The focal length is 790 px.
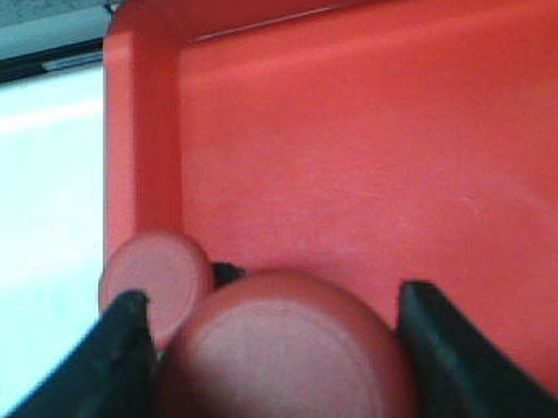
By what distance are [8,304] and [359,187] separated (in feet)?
0.525

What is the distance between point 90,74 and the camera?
378mm

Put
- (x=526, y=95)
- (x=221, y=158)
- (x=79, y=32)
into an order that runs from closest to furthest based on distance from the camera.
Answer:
(x=526, y=95)
(x=221, y=158)
(x=79, y=32)

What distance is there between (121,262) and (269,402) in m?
0.159

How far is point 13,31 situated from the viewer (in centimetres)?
35.6

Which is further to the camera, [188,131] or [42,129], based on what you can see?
[42,129]

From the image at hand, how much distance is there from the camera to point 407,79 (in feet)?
1.086

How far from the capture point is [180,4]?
0.334 m

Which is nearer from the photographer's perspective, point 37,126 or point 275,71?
point 275,71

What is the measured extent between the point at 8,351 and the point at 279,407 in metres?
0.268

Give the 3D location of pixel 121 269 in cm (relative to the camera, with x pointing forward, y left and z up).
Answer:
(25.3, 5.0, -1.9)

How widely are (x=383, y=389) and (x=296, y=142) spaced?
0.241m

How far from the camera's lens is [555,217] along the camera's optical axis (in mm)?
299

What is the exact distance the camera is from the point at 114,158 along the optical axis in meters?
0.322

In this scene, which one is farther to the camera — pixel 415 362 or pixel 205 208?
pixel 205 208

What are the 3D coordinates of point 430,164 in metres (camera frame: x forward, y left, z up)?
(0.317, -0.060, 0.018)

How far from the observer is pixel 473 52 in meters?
0.327

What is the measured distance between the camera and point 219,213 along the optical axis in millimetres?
333

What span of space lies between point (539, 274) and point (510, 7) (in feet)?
0.374

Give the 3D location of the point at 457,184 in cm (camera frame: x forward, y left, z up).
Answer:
(31.2, -7.0, 1.0)

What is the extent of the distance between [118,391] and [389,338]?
0.036 metres

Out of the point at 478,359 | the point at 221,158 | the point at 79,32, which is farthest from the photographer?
the point at 79,32

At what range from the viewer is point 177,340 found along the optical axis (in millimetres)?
111
